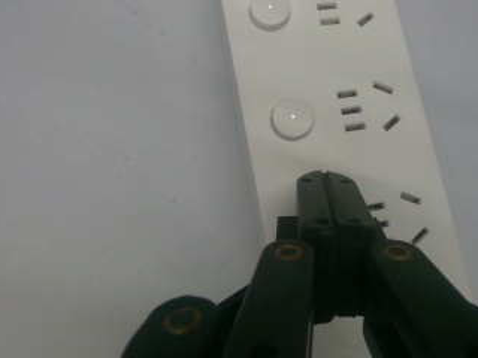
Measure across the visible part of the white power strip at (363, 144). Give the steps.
Real size ≈ 7.0 cm
Endpoints: (251, 167), (428, 131)
Size in pixels = √((428 − 251)² + (167 − 131)²) = 181 px
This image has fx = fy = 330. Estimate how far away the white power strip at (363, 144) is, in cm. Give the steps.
Depth = focal length × real size / size in pixels = 330 × 7.0 / 181 = 12.8 cm
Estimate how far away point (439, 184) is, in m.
0.123
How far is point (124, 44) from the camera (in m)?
0.147
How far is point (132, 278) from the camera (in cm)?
13.0
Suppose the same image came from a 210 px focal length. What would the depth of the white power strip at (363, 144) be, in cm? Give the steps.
Depth = focal length × real size / size in pixels = 210 × 7.0 / 181 = 8.1 cm
